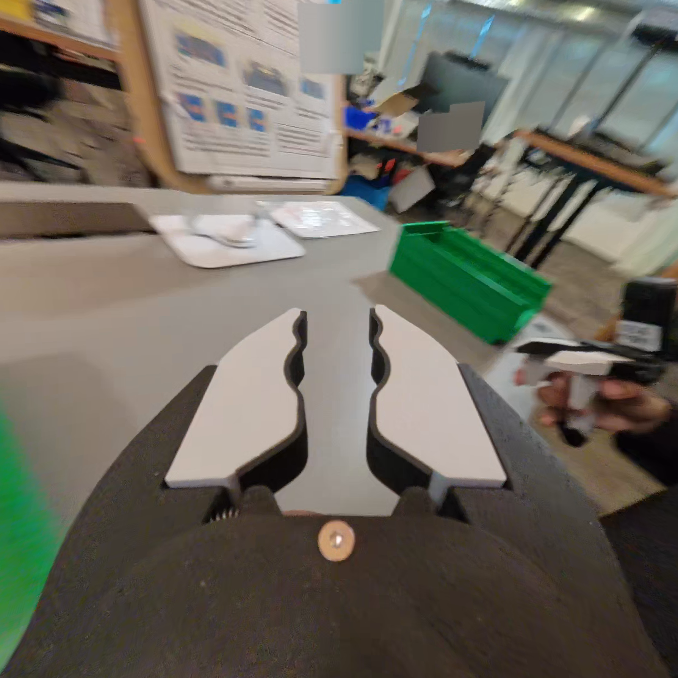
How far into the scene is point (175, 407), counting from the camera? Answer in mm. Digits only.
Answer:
80
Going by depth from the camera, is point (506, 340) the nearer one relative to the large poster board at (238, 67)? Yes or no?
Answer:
no
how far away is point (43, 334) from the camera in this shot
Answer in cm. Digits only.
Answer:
31
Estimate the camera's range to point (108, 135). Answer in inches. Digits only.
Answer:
103
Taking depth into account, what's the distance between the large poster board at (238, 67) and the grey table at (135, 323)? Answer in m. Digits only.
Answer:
0.33
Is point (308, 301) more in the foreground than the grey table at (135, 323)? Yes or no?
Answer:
no
